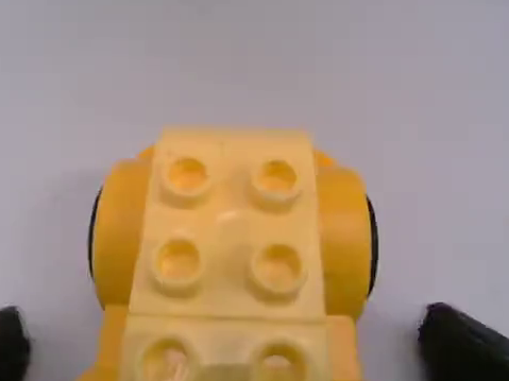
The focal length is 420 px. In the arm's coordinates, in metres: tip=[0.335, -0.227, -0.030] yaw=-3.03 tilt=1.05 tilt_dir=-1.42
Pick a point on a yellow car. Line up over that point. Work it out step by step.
Yellow car: pixel (231, 271)
Spot straight below the gripper: (224, 329)
Offset right in the picture ~ 0.003 m
Offset up in the picture ~ 0.002 m
Picture right, in the arm's axes = (cos(yaw), sin(yaw)) = (cos(-3.03), sin(-3.03)) = (-0.994, -0.111)
Picture up, in the arm's axes = (-sin(yaw), cos(yaw)) = (0.111, -0.994)
Move = offset right * picture right + offset up * picture up = 0.003 * (-0.994, -0.111) + 0.002 * (0.111, -0.994) = (-0.003, -0.002) m
Target = tip + move = (0.335, -0.227) + (-0.003, -0.002) = (0.332, -0.229) m
Distance to move = sqrt((-0.003)**2 + (-0.002)**2) = 0.004 m
Lined up already (within 0.02 m)? 0.004 < 0.02, so yes
